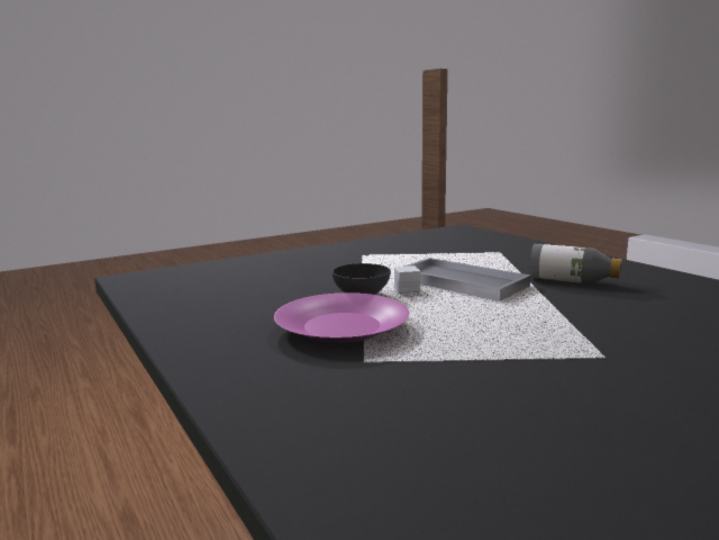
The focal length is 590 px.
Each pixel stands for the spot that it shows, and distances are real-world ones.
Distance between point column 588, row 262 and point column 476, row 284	17.9 cm
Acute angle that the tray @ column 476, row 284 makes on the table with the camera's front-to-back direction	48 degrees
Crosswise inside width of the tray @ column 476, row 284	8.2 cm
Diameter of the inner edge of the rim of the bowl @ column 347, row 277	8.5 cm
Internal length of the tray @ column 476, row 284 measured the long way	17.8 cm
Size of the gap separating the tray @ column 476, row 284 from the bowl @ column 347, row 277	5.9 cm
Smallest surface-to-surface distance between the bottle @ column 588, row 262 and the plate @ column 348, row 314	26.7 cm
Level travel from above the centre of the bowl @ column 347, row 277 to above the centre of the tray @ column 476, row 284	16.9 cm
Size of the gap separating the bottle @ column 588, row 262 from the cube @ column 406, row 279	18.3 cm
